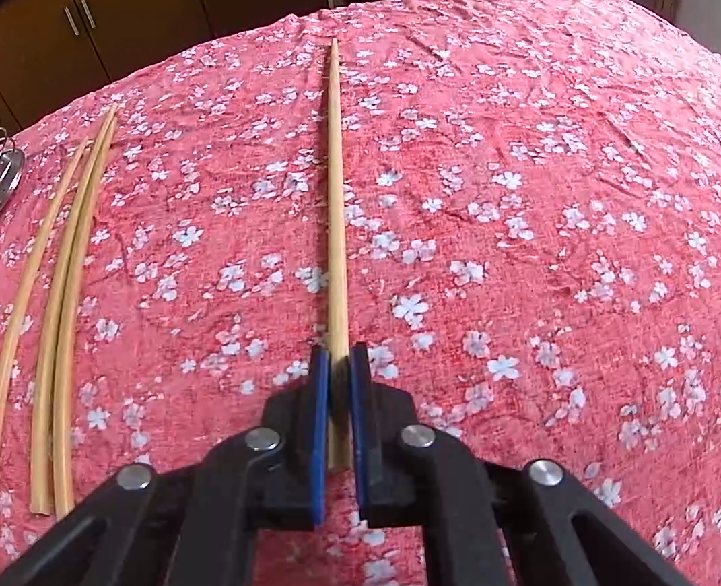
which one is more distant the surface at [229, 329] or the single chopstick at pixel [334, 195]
The more distant is the single chopstick at pixel [334, 195].
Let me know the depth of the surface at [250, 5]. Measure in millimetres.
I'd estimate 1059 mm.
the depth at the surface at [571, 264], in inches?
5.7 in or so.
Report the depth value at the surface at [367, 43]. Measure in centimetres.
Roughly 25.5 cm.
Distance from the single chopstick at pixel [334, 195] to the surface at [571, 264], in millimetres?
It comes to 101 mm.
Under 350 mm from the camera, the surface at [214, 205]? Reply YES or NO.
YES
